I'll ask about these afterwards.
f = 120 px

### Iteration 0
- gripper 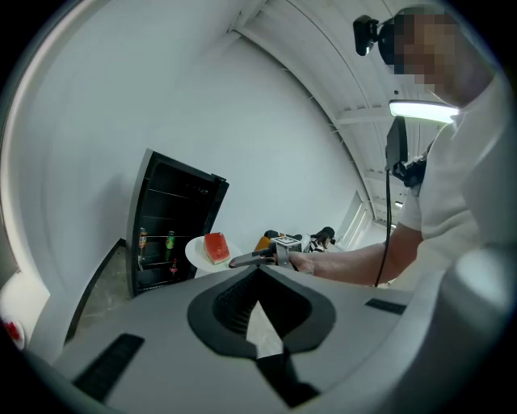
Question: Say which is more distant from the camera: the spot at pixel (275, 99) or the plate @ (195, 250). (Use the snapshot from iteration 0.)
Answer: the spot at pixel (275, 99)

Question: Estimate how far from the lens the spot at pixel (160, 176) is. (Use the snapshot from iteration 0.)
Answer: ~59 centimeters


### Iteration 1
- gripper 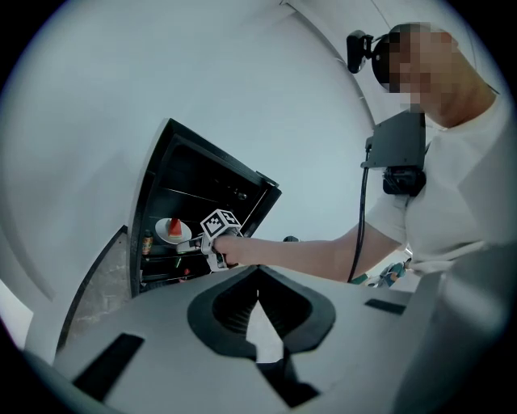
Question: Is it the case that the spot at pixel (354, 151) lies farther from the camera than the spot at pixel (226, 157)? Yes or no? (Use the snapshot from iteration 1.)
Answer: yes

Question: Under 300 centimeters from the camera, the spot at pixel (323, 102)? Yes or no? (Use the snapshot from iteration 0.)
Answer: yes

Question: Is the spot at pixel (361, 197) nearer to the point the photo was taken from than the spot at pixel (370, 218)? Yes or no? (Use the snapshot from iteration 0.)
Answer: yes

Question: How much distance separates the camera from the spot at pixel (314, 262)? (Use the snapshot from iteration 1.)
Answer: ~25 centimeters

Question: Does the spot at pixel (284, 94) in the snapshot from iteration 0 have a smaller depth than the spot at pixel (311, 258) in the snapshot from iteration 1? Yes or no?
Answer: no

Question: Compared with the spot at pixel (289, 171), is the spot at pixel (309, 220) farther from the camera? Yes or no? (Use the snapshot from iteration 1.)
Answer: yes

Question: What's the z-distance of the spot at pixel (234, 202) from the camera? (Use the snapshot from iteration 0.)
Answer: ~139 centimeters

